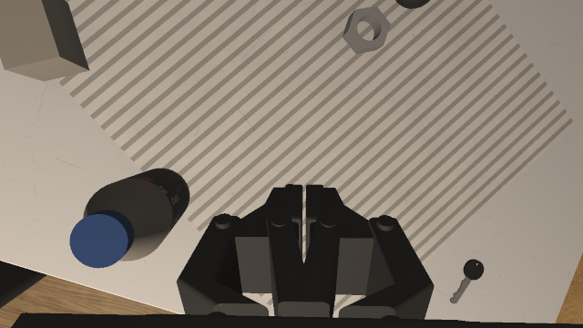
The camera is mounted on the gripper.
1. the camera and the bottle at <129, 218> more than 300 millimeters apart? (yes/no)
no
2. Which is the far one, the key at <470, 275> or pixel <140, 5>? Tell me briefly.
That's the key at <470, 275>.
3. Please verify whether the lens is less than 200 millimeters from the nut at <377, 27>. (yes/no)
no
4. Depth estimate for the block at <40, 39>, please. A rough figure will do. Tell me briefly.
289 millimeters.
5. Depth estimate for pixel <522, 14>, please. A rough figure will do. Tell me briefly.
It's roughly 410 millimeters from the lens.
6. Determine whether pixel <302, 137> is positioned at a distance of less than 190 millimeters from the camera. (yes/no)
no
